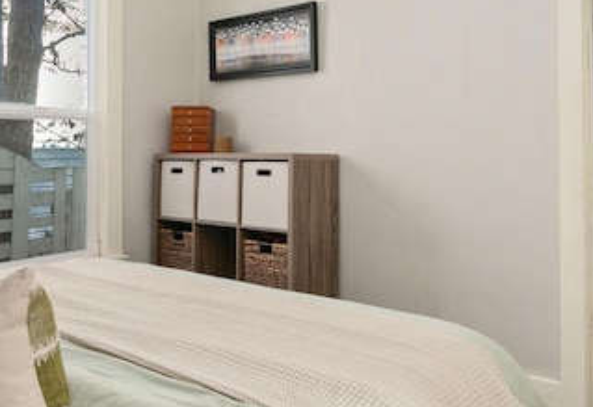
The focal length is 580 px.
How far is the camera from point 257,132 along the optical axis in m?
3.45

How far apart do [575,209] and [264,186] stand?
1450 millimetres

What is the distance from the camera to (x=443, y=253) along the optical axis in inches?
109

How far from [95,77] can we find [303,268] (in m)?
1.60

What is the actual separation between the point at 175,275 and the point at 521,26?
179 centimetres

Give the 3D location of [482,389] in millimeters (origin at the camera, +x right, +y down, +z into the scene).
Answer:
(427, 422, 1338)

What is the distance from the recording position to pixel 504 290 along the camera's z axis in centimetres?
259

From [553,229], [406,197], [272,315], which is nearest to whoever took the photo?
[272,315]

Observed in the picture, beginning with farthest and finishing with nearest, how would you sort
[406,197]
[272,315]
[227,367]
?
[406,197], [272,315], [227,367]

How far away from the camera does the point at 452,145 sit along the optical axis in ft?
8.82

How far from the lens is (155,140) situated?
3530 millimetres

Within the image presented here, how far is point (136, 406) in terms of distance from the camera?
112 centimetres

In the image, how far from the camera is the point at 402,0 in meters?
2.79

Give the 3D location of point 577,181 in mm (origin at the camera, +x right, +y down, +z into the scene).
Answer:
(1162, -94, 2341)

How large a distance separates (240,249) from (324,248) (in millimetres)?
439

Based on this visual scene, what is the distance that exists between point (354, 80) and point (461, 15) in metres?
0.65

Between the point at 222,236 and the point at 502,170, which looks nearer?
the point at 502,170

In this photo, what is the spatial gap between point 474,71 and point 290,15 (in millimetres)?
1137

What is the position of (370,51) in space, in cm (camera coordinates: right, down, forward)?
(39, -79, 292)

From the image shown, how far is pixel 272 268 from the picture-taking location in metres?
2.97

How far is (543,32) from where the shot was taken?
2399mm

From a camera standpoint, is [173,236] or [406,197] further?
[173,236]
